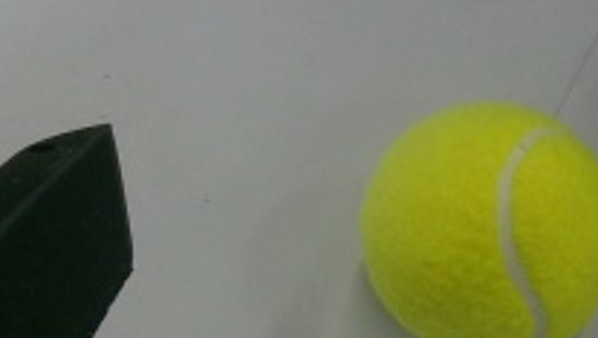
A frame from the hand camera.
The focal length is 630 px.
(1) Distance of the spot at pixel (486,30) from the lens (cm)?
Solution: 24.5
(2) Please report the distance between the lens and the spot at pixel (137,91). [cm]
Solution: 21.8
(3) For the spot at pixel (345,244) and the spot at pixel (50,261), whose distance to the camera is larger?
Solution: spot at pixel (345,244)
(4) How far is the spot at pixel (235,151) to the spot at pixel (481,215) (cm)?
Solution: 9.8
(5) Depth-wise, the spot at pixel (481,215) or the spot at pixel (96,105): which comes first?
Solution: spot at pixel (481,215)
